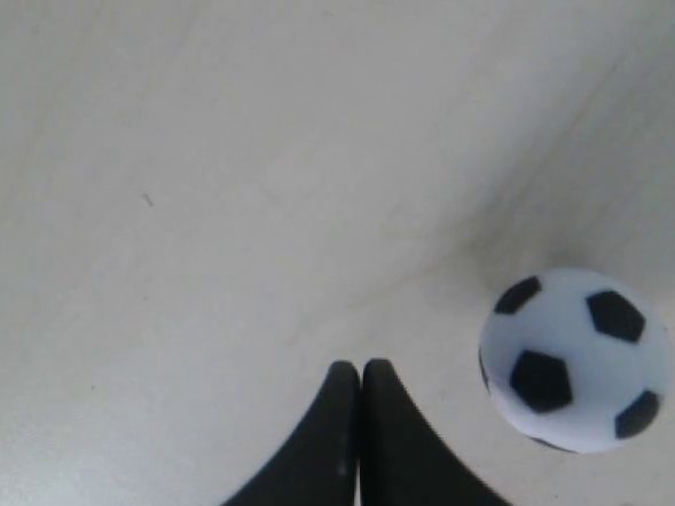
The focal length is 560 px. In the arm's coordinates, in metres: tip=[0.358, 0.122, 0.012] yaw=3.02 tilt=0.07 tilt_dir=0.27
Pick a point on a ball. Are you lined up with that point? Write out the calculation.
Ball: at (577, 349)
Where the gripper would land: (367, 352)
Gap right in the picture ≈ 0.038 m
Gap up in the picture ≈ 0.023 m
Picture right, in the arm's axes = (cos(yaw), sin(yaw)) = (cos(3.02), sin(3.02)) = (-0.993, 0.121)
Picture up, in the arm's axes = (-sin(yaw), cos(yaw)) = (-0.121, -0.993)
Move = gap right · picture right + gap up · picture up = 0.038 · (-0.993, 0.121) + 0.023 · (-0.121, -0.993) = (-0.041, -0.018) m
Target = tip + move = (0.358, 0.122) + (-0.041, -0.018) = (0.317, 0.104) m
Length of the move = √((-0.041)² + (-0.018)²) = 0.045 m
Lined up (within 0.02 m)? 0.045 ≥ 0.02, so no
